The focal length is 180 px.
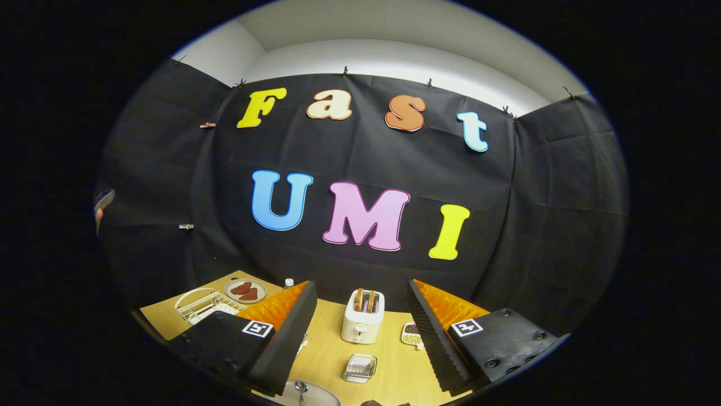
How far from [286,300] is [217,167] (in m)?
1.12

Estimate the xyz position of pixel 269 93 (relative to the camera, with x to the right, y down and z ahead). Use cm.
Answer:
(-56.3, -78.3, 75.9)

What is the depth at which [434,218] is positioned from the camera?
791mm

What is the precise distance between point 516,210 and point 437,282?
617 mm

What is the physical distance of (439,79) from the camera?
747mm

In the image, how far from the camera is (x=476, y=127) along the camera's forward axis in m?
0.75

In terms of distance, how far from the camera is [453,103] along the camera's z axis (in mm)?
748

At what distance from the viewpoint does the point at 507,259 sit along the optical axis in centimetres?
74.5

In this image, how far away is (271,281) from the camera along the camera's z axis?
32.19 inches

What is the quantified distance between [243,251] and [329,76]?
1.20 meters

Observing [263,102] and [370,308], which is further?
[263,102]

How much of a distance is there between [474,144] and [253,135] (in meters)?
1.15

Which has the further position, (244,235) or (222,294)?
(244,235)

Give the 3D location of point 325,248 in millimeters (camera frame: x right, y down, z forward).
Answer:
(-180, 199, 799)

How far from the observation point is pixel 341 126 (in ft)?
2.52

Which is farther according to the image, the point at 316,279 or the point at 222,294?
the point at 316,279

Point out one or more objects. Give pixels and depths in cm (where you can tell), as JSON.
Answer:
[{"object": "white toaster", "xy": [363, 317], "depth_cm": 46.1}, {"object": "grey plate", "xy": [321, 397]}, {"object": "metal spoon", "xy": [300, 387]}, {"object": "bottle", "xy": [288, 282], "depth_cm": 54.5}, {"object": "white wire dish rack", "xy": [198, 304]}, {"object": "wooden table", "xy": [394, 372]}]

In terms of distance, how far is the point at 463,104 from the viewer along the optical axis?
2.443ft
